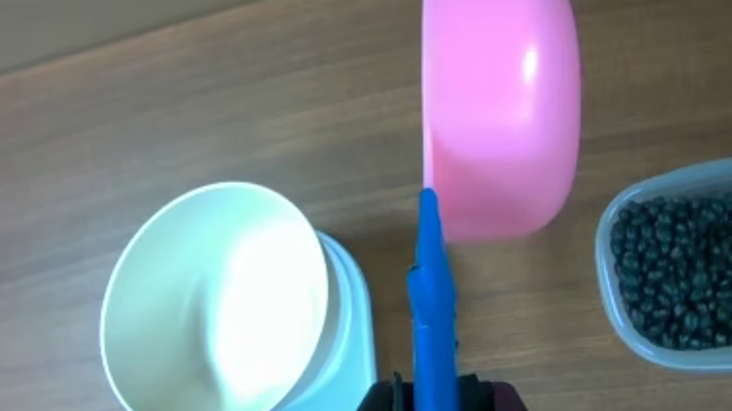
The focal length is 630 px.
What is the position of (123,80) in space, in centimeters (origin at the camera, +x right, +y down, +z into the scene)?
(-24.4, -12.9, 67.2)

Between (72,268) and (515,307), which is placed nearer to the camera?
(515,307)

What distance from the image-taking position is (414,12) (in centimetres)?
56.8

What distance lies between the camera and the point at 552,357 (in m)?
0.434

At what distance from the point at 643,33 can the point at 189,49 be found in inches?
17.17

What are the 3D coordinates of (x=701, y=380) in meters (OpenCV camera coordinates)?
(0.222, 0.116, 0.393)

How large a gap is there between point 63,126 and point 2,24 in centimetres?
11.5

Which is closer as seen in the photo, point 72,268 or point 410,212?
point 410,212

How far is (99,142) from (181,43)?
0.416ft

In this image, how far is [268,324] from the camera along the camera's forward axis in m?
0.484

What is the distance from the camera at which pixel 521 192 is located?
0.132 meters

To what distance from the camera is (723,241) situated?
36.5 centimetres

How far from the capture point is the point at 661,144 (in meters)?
0.450

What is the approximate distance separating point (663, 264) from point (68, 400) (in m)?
0.493

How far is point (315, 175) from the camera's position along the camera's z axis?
552 millimetres

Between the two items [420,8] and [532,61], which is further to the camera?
[420,8]

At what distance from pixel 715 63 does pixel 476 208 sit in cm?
41.8

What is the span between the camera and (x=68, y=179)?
65.5 centimetres

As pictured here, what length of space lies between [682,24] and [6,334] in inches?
25.63

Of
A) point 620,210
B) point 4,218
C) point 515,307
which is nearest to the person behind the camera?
point 620,210

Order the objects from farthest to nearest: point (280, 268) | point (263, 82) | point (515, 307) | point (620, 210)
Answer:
point (263, 82) > point (280, 268) > point (515, 307) > point (620, 210)

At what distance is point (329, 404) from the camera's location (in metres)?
0.460

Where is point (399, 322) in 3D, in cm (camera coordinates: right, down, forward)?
(2.7, 8.9, 48.4)
